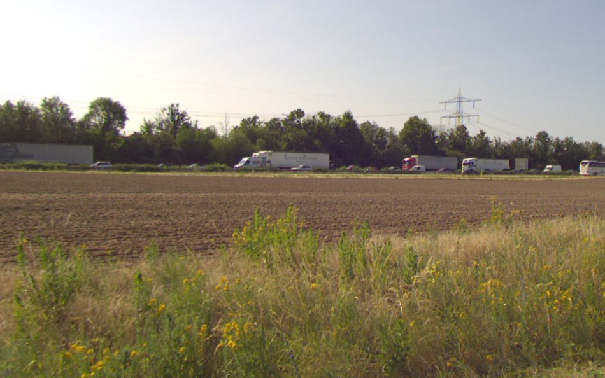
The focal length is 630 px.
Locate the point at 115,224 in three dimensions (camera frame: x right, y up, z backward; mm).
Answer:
(-3494, -648, -12446)

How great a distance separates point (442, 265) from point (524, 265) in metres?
1.31

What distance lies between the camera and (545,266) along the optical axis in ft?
24.1

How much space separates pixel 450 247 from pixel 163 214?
8555 millimetres

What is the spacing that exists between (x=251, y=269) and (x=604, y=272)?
4.35 meters

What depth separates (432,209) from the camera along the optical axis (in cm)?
1906

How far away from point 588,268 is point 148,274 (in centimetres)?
522

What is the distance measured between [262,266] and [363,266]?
3.57ft

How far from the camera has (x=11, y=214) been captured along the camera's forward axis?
46.4ft

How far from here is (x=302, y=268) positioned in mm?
7037

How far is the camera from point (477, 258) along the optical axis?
7575 millimetres

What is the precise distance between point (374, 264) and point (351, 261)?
1.30 feet

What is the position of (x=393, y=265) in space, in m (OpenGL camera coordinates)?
(0.98, -0.78, -6.69)

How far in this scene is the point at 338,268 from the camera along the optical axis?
23.4 feet

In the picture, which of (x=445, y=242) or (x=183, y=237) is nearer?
(x=445, y=242)

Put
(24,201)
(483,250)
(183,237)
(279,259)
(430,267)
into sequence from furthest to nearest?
(24,201), (183,237), (483,250), (430,267), (279,259)

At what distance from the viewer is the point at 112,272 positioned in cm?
747

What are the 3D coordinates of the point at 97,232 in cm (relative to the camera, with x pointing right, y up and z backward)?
(-351, -72, -1143)

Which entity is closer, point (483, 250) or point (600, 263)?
point (600, 263)

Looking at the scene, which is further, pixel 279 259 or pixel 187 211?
pixel 187 211

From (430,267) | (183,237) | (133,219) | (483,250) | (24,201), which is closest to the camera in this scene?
(430,267)

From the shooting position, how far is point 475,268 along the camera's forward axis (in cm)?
706

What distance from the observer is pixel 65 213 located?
578 inches
